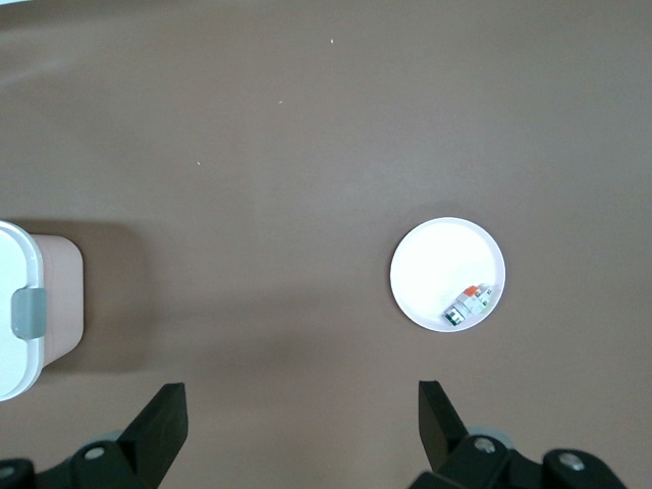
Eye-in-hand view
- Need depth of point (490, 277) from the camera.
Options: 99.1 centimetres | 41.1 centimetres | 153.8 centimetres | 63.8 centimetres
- 63.8 centimetres
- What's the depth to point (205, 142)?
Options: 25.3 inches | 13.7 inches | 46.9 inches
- 25.3 inches
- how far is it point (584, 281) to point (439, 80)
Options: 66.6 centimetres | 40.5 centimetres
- 40.5 centimetres
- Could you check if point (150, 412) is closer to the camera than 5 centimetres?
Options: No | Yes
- No
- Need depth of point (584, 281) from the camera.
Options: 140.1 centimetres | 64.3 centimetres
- 64.3 centimetres
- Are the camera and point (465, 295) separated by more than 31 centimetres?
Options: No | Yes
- Yes
